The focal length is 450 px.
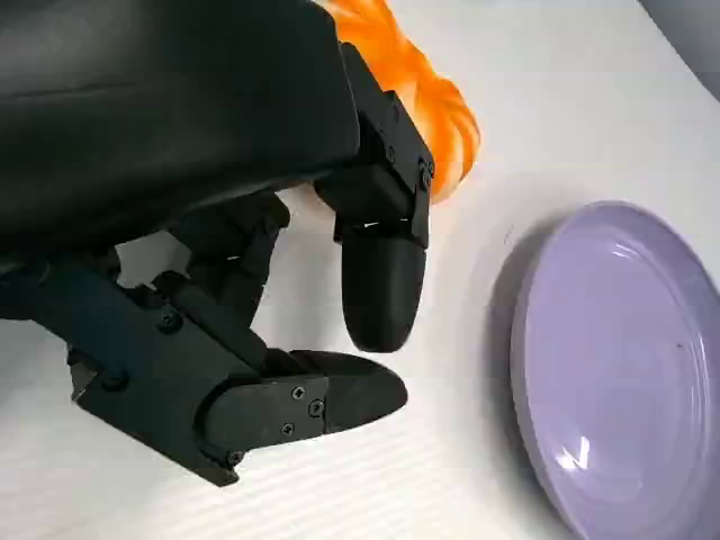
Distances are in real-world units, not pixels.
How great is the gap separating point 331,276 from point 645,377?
20.9 cm

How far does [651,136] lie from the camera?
1.058ft

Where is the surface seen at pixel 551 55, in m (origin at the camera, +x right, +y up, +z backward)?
(0.121, 0.142, -0.286)

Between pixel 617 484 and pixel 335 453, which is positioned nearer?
pixel 335 453

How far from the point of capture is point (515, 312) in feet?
0.712

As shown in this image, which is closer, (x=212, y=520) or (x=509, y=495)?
(x=212, y=520)

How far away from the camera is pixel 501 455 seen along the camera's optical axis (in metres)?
0.214

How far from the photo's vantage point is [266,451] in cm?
16.7

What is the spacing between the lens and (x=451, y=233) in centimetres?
22.5

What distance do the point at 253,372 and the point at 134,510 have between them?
99 mm

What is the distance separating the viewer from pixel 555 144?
0.272 m

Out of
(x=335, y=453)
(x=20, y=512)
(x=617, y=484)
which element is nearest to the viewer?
(x=20, y=512)

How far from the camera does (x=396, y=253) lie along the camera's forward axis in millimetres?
128

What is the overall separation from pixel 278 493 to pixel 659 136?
352 millimetres

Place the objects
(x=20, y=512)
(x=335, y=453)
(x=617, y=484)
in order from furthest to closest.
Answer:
1. (x=617, y=484)
2. (x=335, y=453)
3. (x=20, y=512)

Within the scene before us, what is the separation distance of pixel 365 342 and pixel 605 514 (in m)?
0.182

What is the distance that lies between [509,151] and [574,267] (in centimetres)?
7.7

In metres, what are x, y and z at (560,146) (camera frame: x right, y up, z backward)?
(0.121, 0.078, -0.274)

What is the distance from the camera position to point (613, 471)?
0.781 ft

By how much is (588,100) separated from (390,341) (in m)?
0.258

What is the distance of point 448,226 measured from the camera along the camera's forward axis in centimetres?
22.5

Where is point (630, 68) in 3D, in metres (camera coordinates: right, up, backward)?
(0.197, 0.153, -0.327)

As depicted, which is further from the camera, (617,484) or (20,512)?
(617,484)
